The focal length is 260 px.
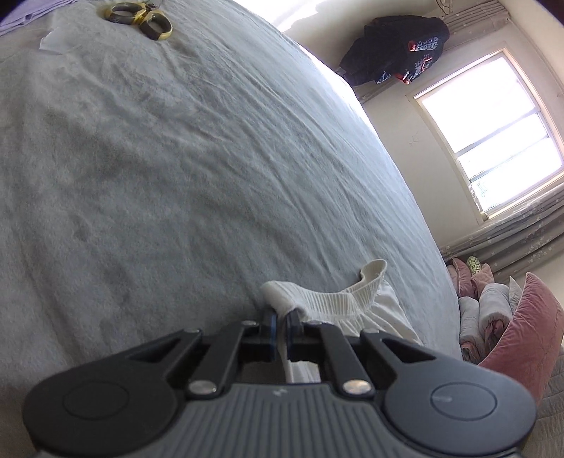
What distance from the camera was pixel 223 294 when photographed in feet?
0.485

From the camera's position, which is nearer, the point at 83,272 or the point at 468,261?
the point at 83,272

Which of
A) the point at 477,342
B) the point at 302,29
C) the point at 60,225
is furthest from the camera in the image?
the point at 302,29

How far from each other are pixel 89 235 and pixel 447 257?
2545 mm

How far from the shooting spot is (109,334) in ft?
0.295

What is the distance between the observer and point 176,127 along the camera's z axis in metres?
0.173

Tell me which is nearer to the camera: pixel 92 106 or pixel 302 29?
pixel 92 106

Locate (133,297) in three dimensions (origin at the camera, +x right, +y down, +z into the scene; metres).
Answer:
(-0.067, 0.022, 0.106)

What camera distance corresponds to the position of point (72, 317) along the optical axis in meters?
0.080

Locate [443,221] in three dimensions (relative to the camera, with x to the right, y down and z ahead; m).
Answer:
(1.547, -0.262, 2.148)

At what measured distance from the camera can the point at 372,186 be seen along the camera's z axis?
1.884 feet

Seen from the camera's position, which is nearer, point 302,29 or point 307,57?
point 307,57

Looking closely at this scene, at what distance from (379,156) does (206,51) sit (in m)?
0.873

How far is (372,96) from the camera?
2146 mm

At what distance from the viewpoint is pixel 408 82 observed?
6.017 feet

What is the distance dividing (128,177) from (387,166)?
43.43 inches

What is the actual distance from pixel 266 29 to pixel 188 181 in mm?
801

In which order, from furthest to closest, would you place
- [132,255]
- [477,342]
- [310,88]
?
[477,342]
[310,88]
[132,255]

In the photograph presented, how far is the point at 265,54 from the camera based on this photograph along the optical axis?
465mm

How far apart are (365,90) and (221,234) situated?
2583 mm

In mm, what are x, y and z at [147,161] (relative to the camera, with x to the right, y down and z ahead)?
(-81, -53, 141)

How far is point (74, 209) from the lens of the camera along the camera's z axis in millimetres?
96

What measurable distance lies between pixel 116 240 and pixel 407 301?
0.452 meters
